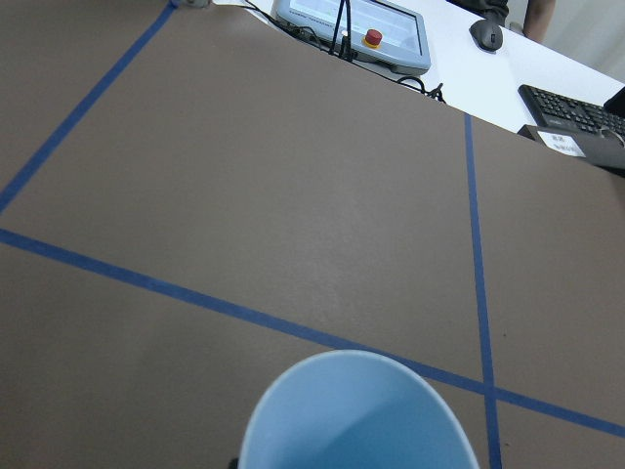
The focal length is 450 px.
Compute the norm of the vector from the surface at 4,22 to the surface at 98,436. -> 0.390 meters
depth of the surface at 77,286 -> 0.300 meters
Give me the range from the camera to the surface at 4,22. -> 0.419 meters
how far is it the surface at 597,83 to the surface at 388,250 -> 1.085 meters
Pick the nearer of the surface at 388,250 and the surface at 400,23. -> the surface at 388,250
Is the surface at 98,436 nearer the camera than the surface at 392,281 is? -> yep
